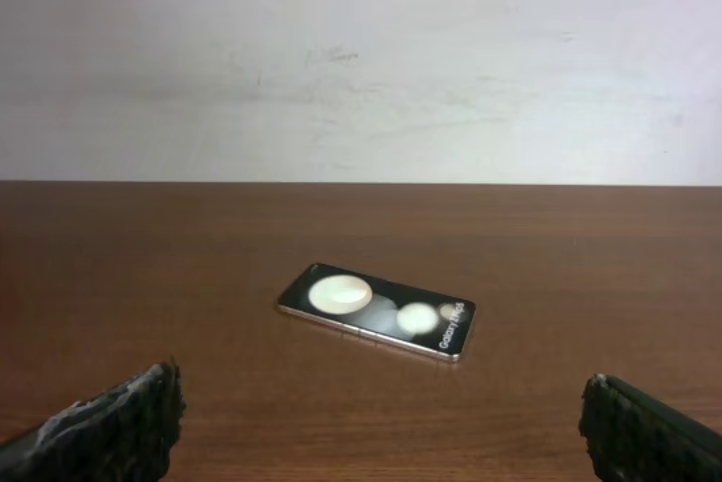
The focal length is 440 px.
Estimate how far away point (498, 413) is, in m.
0.294
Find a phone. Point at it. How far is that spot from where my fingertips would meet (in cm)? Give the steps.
Where the fingertips would meet: pixel (386, 396), depth ≈ 9.5 cm
Phone: pixel (407, 316), depth ≈ 37.1 cm
Forward = object depth − fingertip depth = 37.1 − 9.5 = 27.6 cm
Right of the fingertips ≈ 1.5 cm
Down from the fingertips ≈ 2.9 cm
Distance = √(forward² + right² + down²) = √(27.6² + 1.5² + 2.9²) = 27.8 cm
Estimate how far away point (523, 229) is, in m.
0.514
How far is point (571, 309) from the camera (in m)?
0.387
